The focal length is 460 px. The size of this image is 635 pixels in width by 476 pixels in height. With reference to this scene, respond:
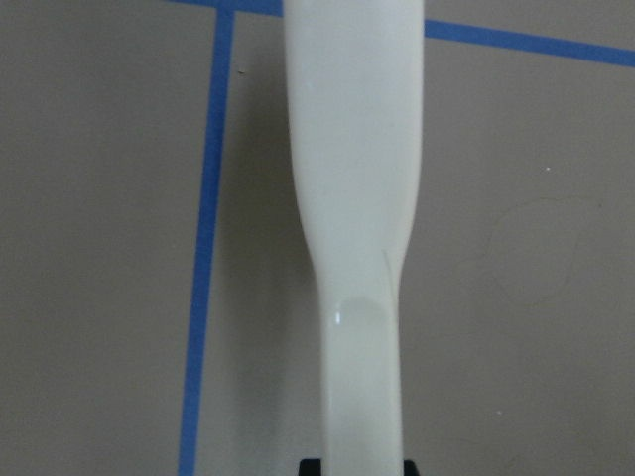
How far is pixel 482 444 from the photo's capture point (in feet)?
1.013

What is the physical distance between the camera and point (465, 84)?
0.278 metres

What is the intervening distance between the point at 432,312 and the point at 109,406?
0.205 m

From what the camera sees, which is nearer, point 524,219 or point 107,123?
point 107,123

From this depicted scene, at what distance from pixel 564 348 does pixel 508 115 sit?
0.524ft

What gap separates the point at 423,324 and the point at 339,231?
187 mm

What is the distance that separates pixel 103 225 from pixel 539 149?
0.267 meters

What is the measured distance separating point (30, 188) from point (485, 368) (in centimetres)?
29.7

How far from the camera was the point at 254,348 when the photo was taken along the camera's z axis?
0.281 m

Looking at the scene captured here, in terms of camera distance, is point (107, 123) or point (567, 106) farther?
point (567, 106)

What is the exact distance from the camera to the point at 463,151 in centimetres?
28.3

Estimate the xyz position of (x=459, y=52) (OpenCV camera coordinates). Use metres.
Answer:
(0.084, -0.111, 0.275)

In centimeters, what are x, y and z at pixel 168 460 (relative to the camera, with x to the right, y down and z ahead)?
(-9.3, 13.8, 28.2)

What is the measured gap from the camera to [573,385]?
31.2cm

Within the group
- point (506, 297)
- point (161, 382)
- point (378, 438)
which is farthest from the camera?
point (506, 297)

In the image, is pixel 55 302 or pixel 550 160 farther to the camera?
pixel 550 160

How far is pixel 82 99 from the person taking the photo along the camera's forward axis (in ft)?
0.827

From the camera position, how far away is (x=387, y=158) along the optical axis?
0.125m

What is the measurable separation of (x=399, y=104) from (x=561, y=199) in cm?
21.6

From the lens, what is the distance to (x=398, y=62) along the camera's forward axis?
0.414 ft

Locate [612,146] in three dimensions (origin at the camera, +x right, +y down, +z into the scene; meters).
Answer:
(0.190, -0.058, 0.295)

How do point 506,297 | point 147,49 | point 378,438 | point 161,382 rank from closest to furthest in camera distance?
point 378,438, point 147,49, point 161,382, point 506,297

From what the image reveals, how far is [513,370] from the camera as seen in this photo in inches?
12.02
